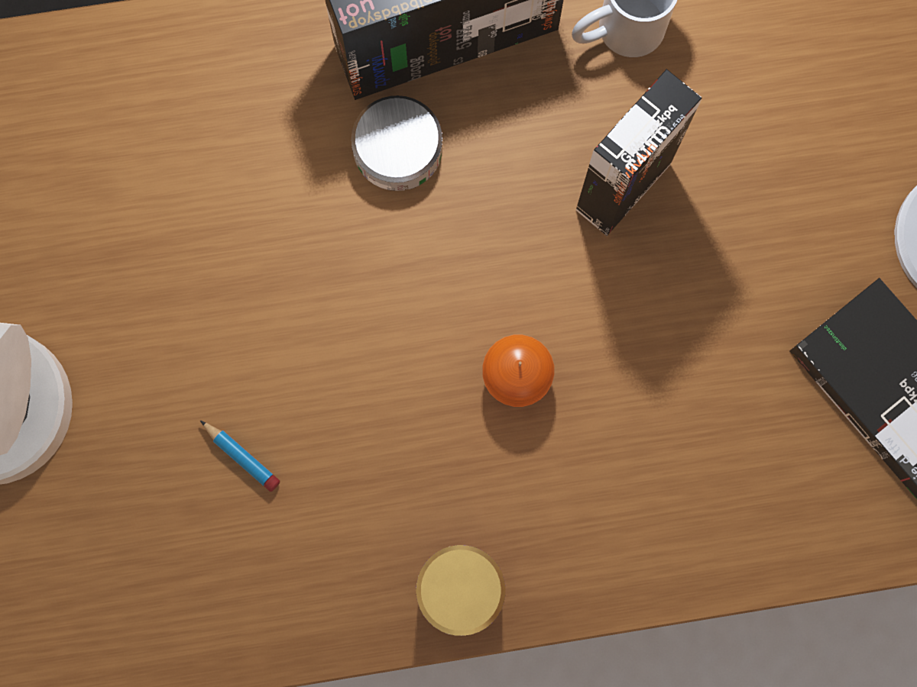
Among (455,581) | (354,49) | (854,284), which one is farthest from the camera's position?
(854,284)

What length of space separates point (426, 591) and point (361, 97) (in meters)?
0.486

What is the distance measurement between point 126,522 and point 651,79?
646mm

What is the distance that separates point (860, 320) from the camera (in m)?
1.303

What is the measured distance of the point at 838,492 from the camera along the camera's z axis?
4.271 feet

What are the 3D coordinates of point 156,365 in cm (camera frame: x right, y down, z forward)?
(-28.0, 2.0, 132.2)

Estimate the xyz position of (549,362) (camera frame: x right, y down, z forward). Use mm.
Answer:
(82, 17, 1276)

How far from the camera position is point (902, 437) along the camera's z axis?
1283mm

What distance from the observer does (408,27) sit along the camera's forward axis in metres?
1.252

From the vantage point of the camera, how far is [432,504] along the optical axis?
129.9 centimetres

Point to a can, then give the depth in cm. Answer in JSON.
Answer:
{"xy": [461, 590], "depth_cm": 117.6}

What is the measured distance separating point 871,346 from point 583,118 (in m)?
0.343

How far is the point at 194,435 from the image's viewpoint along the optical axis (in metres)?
1.310

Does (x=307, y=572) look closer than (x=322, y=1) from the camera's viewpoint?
Yes

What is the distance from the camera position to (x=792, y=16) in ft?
4.557

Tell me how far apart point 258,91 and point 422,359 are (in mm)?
306

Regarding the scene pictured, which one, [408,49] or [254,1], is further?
[254,1]

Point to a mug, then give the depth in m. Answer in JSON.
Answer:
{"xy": [626, 27], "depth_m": 1.318}

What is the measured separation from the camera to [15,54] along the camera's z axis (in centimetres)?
138.0
